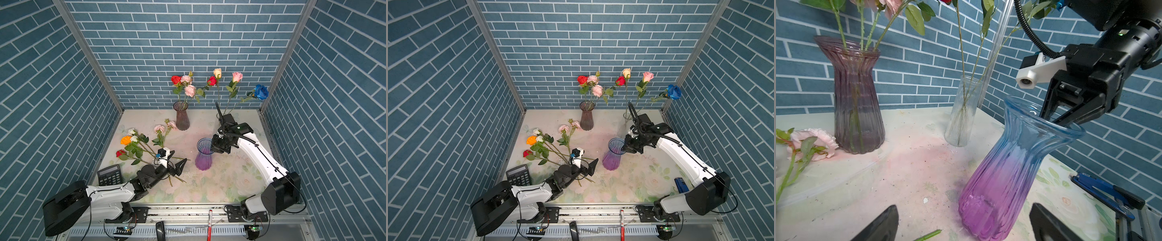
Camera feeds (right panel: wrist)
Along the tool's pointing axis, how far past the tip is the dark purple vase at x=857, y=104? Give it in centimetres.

21.8 cm

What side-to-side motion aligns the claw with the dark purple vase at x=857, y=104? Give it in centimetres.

Left: 23.0 cm

